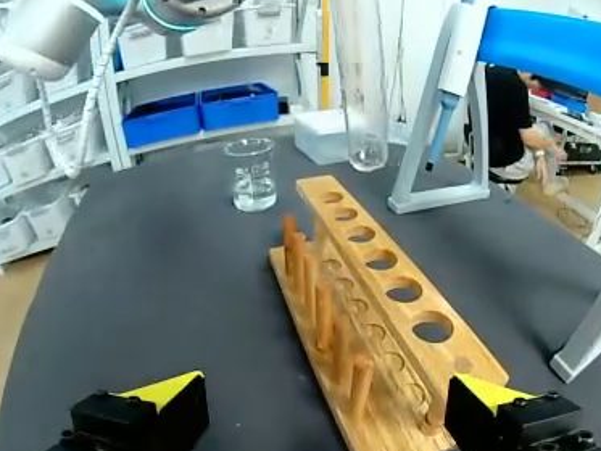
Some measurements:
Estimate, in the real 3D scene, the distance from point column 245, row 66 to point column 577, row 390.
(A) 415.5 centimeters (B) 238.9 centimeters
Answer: B
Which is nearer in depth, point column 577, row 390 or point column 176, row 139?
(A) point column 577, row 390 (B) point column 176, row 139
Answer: A
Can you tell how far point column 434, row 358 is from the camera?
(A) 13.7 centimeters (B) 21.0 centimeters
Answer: A
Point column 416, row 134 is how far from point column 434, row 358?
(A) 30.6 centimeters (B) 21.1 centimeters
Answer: A
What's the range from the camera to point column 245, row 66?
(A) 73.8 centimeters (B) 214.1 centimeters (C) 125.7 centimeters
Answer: B
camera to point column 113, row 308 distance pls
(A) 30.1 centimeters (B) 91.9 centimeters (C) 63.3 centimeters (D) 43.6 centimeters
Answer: A
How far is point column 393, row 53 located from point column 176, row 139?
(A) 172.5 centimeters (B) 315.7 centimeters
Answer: A
